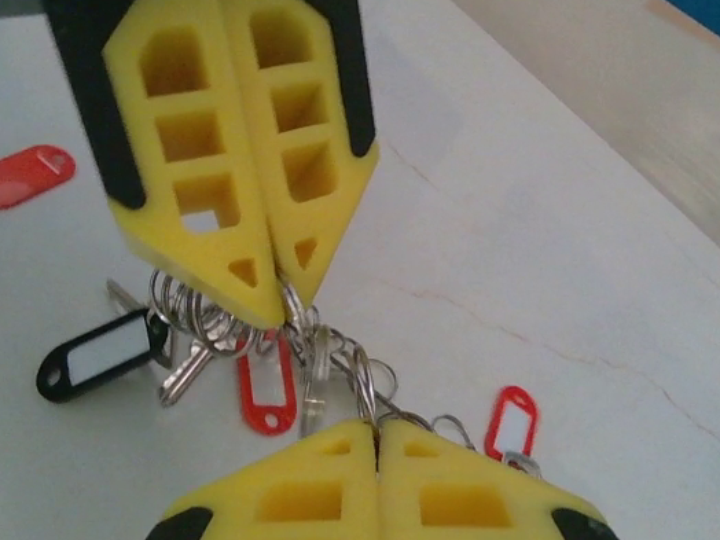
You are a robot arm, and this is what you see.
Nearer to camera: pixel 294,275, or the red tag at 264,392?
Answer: Pixel 294,275, it seems.
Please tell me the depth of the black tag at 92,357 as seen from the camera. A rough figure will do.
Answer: The black tag at 92,357 sits about 19 centimetres away.
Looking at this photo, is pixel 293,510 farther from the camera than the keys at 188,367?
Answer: No
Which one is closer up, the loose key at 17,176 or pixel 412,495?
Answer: Closer: pixel 412,495
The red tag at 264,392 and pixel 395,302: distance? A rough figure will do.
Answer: Straight line: 9 centimetres.
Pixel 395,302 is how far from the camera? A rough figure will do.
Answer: Depth: 28 centimetres.
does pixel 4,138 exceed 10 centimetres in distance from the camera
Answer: Yes
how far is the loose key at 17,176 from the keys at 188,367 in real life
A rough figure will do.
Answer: roughly 12 centimetres
